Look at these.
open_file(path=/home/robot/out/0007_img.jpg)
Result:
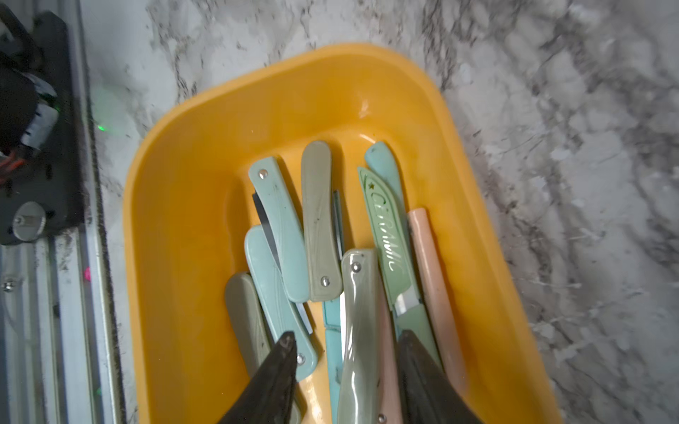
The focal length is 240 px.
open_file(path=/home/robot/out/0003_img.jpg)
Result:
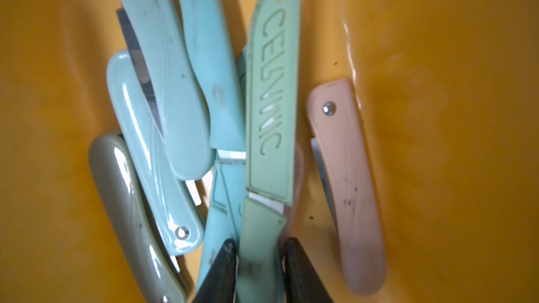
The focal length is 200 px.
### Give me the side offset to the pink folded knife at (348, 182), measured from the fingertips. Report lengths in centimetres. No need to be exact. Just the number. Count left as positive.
-4

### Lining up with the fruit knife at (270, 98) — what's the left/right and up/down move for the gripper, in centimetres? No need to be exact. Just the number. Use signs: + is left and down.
(0, -7)

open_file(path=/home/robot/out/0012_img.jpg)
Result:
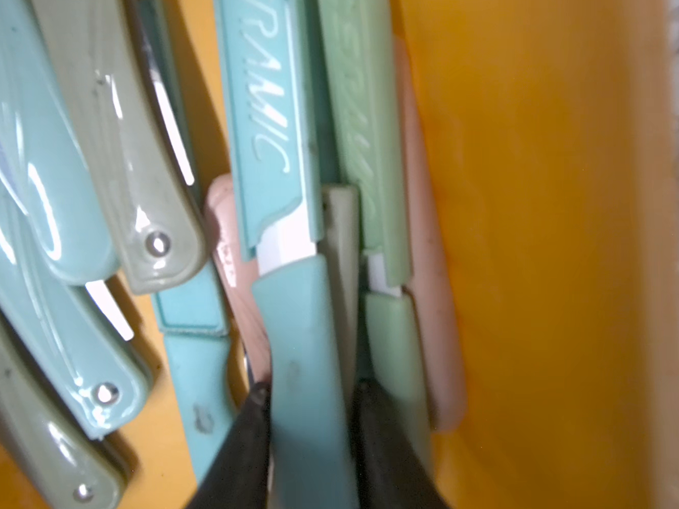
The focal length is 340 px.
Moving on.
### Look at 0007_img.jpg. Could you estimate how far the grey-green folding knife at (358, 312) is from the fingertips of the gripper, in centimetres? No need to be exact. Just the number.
4

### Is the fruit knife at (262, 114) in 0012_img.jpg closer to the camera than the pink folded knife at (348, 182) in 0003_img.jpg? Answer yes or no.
yes

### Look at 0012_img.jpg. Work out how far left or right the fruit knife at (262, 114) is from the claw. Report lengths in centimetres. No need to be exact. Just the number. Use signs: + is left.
1

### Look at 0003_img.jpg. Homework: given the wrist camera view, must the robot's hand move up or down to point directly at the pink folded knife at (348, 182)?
up

